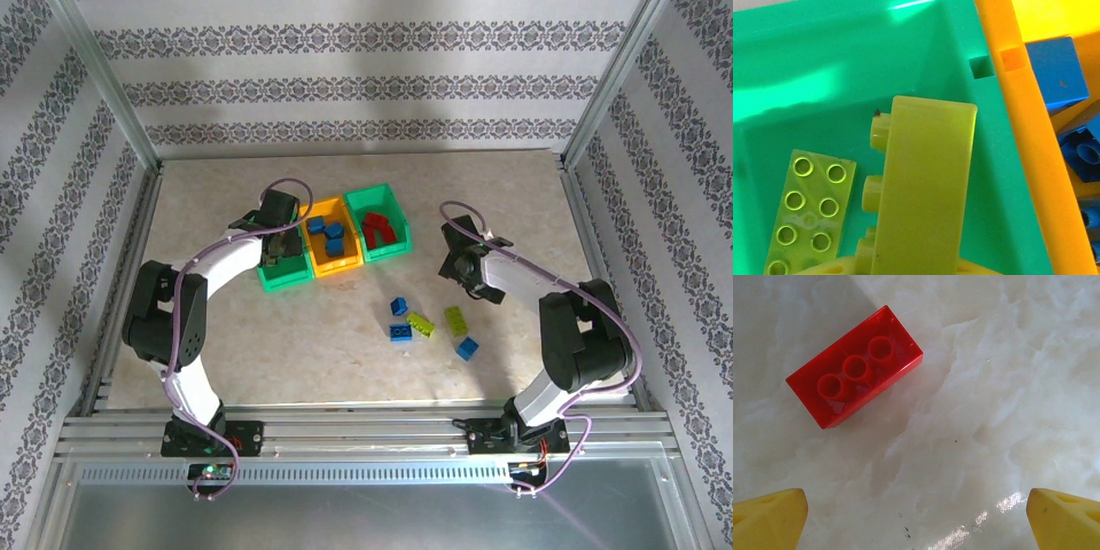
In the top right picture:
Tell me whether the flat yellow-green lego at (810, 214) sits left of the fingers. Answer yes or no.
yes
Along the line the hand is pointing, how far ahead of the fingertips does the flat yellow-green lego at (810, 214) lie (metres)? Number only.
0.042
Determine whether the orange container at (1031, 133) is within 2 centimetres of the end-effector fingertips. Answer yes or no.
no
